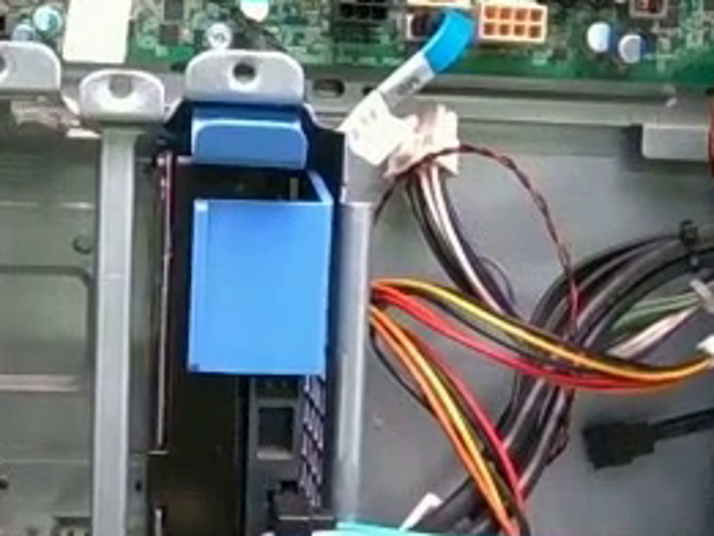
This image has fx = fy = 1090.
the depth at the surface at column 537, row 135, in centimetres?
32.3 cm
Tell me: the surface at column 212, row 477 or the surface at column 450, row 170, which is nearer the camera?
the surface at column 212, row 477
Out of the surface at column 408, row 288 and the surface at column 269, row 97, which is closer in?
the surface at column 269, row 97
Report the depth value at the surface at column 321, row 45. In centimetres, please.
29.7 cm
please estimate depth for the surface at column 518, row 36
In centimetres, please.
29.9 cm
Let me check the distance from the surface at column 408, row 288 to the surface at column 450, row 170. In centimetres, please.
4.0 cm
